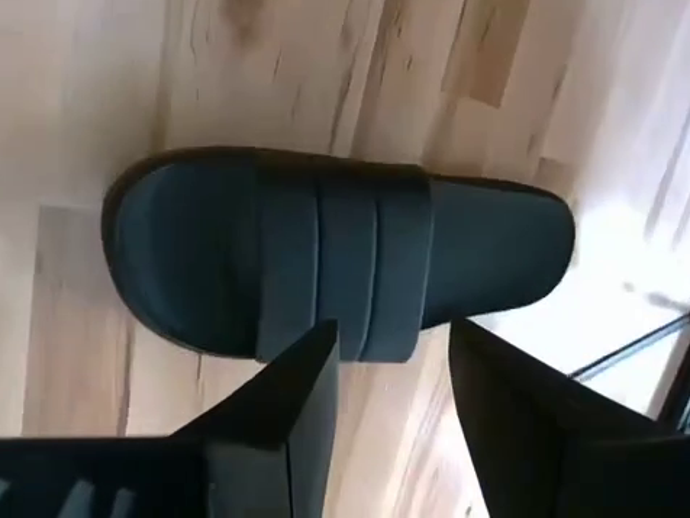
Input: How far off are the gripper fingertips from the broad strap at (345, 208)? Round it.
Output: 9 centimetres
